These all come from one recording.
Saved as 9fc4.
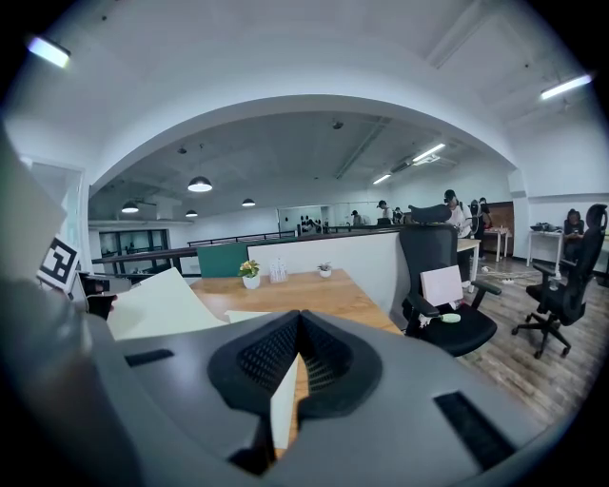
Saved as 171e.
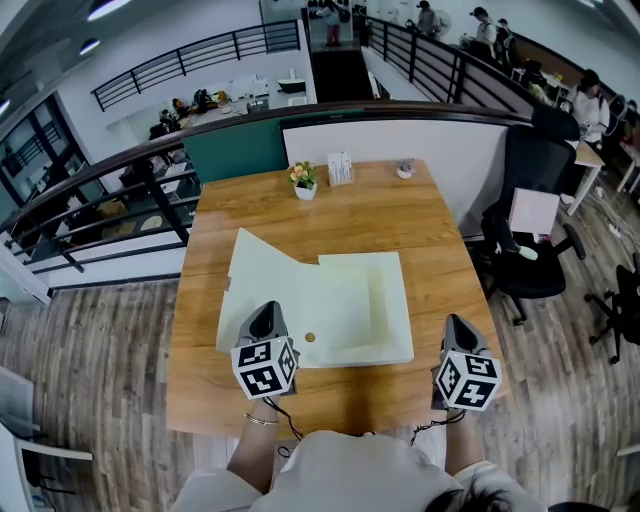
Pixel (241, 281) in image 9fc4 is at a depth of 0.82 m.
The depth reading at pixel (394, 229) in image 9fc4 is 0.91 m.
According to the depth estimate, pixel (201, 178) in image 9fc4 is 2.37 m from the camera.
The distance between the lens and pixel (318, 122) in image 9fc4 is 2.69 m.
